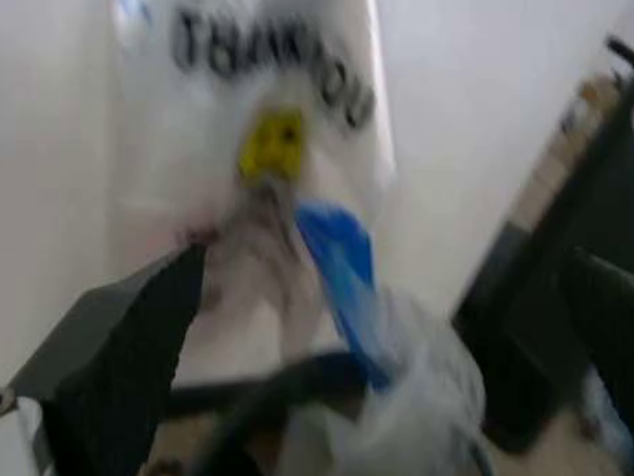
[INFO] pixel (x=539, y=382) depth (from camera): 83 centimetres
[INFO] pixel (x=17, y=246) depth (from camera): 44 centimetres
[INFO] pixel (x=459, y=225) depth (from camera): 72 centimetres
